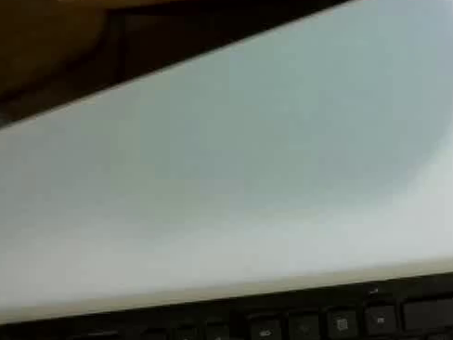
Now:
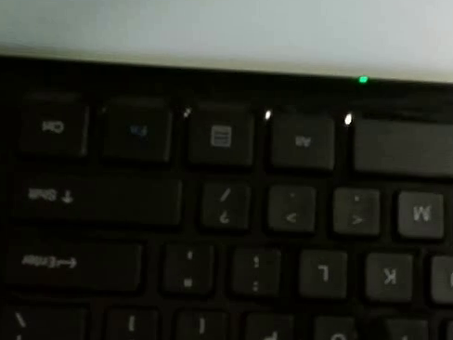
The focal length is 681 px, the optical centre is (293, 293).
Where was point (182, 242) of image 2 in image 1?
out of view
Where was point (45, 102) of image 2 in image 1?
[258, 320]
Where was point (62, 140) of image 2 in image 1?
[270, 338]
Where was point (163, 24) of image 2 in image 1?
[300, 261]
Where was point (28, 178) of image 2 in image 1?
out of view
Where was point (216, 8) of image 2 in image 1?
[324, 248]
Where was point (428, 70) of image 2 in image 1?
[434, 261]
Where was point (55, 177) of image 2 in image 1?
out of view
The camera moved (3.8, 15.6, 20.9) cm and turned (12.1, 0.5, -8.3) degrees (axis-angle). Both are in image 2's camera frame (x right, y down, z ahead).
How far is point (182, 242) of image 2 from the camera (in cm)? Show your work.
Match in image 1: out of view, so can't triangulate
Depth by eye ≈ 19.1 cm
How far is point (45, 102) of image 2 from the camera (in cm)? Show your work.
Match in image 1: (258, 320)
Lens distortion: small
With the camera's turn undone = (258, 320) rotated by (-12.1, -0.5, 8.3) degrees = (237, 461)
Disparity in y = 461 - 102 = 359 px
Pixels from centre = 461 - 293 = 168 px
Depth = (focal length * move down - pixels from centre * move ahead) / disparity = (681 * 15.6 - 168 * 20.9) / 359 = (10623.6 - 3511.2) / 359 = 7112.4 / 359 = 19.8 cm
